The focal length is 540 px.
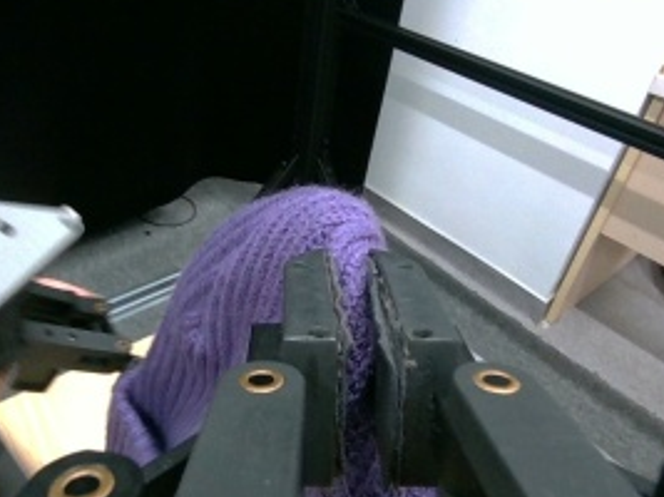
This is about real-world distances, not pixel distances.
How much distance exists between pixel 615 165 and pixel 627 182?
0.05 m

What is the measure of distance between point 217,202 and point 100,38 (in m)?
0.72

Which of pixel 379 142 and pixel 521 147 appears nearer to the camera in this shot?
pixel 521 147

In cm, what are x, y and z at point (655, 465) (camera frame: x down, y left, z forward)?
(48.0, -71.0, 121.2)

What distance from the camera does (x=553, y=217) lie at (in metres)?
1.41

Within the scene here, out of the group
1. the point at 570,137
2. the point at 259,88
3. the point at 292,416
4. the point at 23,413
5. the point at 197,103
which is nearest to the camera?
the point at 292,416

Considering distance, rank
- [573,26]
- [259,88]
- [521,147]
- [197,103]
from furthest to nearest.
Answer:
[259,88]
[197,103]
[521,147]
[573,26]

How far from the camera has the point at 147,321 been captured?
4.660ft

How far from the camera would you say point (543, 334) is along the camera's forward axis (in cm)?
150.2

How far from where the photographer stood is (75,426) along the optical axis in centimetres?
48.3

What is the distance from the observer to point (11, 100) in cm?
120.5

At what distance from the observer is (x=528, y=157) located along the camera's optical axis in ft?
4.60

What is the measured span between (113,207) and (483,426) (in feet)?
5.40

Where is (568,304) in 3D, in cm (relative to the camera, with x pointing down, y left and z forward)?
(15.8, -65.8, 154.3)

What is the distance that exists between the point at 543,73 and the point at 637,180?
1.068 feet

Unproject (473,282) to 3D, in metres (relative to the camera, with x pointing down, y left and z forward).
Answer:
(0.102, -0.423, 1.651)

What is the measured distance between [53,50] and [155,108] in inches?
12.56

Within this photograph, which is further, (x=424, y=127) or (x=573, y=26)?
(x=424, y=127)

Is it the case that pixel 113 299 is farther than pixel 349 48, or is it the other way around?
pixel 113 299

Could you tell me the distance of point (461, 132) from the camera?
1.52 meters

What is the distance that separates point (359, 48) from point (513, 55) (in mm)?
373

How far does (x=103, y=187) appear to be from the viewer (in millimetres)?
1505

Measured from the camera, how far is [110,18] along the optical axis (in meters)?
1.26
